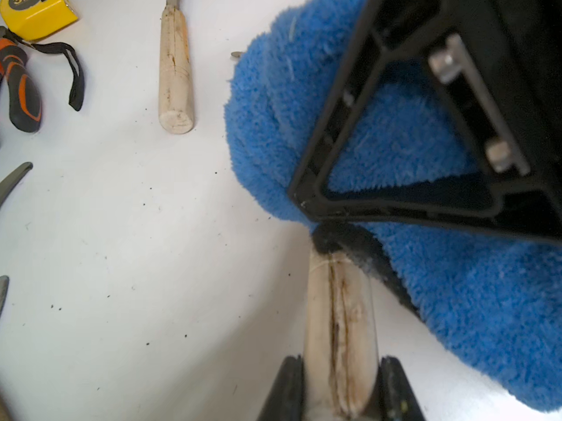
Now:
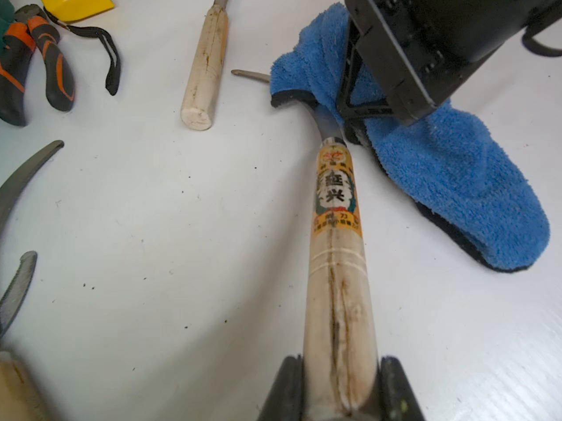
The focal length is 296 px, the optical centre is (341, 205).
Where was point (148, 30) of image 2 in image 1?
[111, 39]
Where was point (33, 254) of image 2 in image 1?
[5, 279]
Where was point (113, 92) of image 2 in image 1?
[78, 107]
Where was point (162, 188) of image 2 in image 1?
[125, 202]
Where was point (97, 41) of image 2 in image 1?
[62, 56]
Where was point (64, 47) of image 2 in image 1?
[33, 66]
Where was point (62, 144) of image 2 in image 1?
[31, 165]
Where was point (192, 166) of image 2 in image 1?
[154, 176]
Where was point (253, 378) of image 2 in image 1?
[213, 393]
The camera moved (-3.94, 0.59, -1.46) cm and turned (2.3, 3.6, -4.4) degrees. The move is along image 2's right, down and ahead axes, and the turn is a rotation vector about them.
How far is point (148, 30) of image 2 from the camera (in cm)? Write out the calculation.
Match in image 1: (111, 39)
Lens distortion: small, but non-square pixels can throw off triangulation
Depth ≈ 30.4 cm
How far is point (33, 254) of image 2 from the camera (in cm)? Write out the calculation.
Match in image 1: (5, 279)
Lens distortion: small
Corrected for the turn = (5, 279) rotated by (-2.3, -3.6, 4.4) degrees = (-50, 269)
Parallax in x = -50 − 33 = -83 px
Pixels from centre = -50 − 341 = -391 px
Depth = (focal length × move right − pixels from centre × move ahead) ÷ parallax = (296 × (-3.94) − (-391) × (-1.46)) ÷ (-83) = (-1166.24 − 570.86) ÷ (-83) = -1737.1 ÷ (-83) = 20.9 cm
